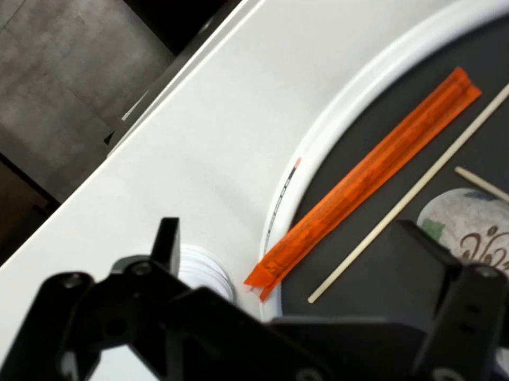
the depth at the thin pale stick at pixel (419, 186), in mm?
282 millimeters.
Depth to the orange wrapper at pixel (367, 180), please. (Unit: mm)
275 millimeters.
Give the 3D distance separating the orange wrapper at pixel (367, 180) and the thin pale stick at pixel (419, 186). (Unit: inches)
1.7 inches.
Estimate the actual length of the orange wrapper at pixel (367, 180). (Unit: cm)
21.1 centimeters.
